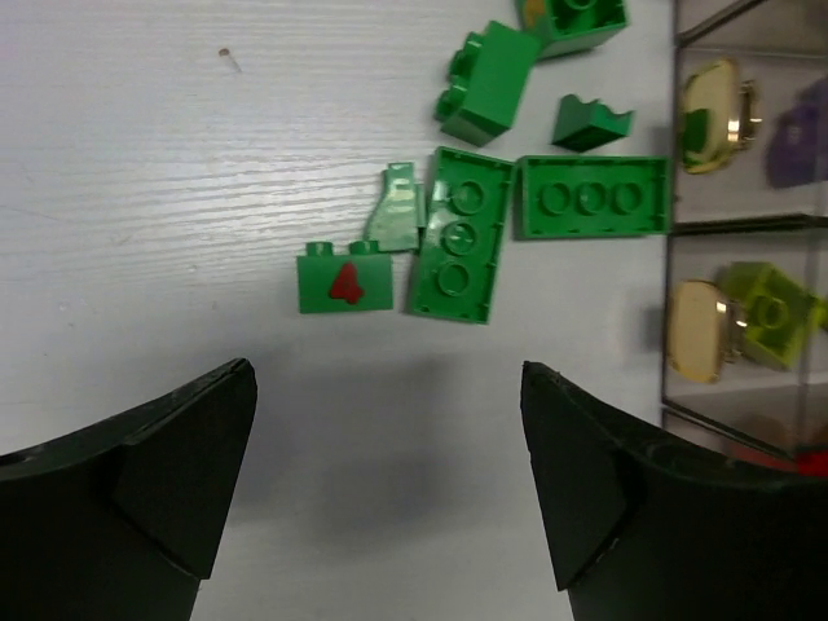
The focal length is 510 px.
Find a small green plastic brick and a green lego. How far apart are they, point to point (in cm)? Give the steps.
Small green plastic brick: at (489, 70), depth: about 17.1 cm
Green lego: at (453, 281), depth: about 20.0 cm
Offset in the image plane: about 7.0 cm
Depth offset = 20.0 - 17.1 = 2.9 cm
Straight-line distance = sqrt(offset in the image plane^2 + depth offset^2) = sqrt(7.0^2 + 2.9^2) = 7.6 cm
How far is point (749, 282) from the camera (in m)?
0.182
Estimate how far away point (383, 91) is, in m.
0.195
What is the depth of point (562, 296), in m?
0.218
